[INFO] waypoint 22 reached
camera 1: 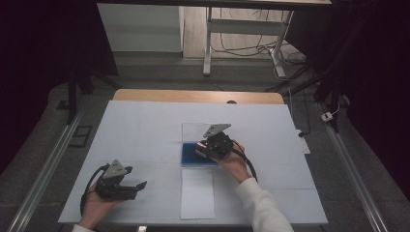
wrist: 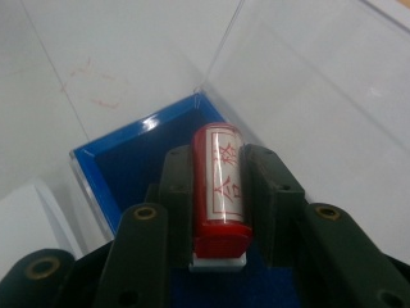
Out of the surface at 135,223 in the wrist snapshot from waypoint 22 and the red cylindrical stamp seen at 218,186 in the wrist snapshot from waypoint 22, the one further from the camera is the red cylindrical stamp seen at 218,186 in the wrist snapshot from waypoint 22.
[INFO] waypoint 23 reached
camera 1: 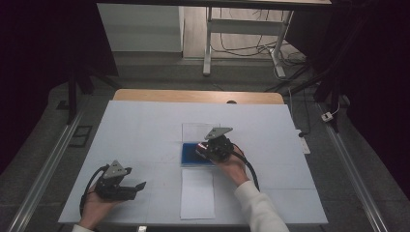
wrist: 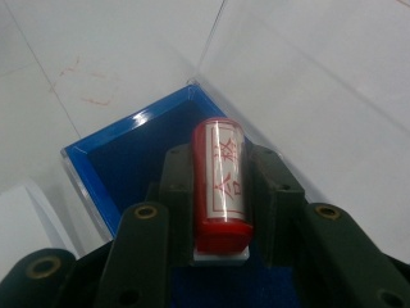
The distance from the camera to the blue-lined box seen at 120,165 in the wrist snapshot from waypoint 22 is 14.5 cm.
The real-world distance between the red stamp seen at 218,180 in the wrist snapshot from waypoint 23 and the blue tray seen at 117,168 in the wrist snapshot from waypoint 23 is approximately 6.8 cm.
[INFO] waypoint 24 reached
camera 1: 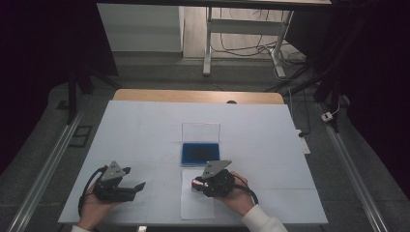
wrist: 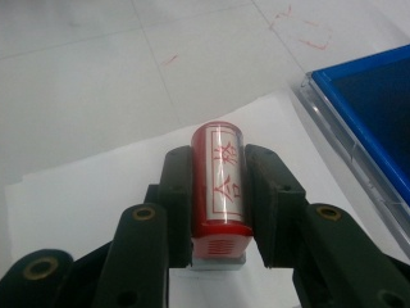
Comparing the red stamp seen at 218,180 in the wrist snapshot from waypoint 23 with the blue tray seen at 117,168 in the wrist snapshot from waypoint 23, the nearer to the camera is the red stamp.
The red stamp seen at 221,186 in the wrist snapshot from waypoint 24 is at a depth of 8.8 cm.
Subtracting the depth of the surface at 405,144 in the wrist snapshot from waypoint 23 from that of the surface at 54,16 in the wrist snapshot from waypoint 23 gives 4.7 cm.
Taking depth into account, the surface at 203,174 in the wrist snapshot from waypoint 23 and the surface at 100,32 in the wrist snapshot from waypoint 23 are 17.8 cm apart.
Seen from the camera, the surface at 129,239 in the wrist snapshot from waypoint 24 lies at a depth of 6.1 cm.
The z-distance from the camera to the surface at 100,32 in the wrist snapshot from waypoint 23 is 21.3 cm.
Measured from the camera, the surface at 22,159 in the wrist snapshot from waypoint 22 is 16.0 cm away.
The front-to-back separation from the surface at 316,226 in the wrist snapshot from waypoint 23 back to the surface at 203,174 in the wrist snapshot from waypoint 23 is 2.5 cm.
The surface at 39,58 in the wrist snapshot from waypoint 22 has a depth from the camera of 20.0 cm.
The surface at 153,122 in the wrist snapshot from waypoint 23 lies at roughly 15.2 cm from the camera.
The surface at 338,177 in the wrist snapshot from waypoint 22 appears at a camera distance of 16.9 cm.
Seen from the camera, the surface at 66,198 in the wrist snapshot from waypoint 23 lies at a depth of 14.4 cm.
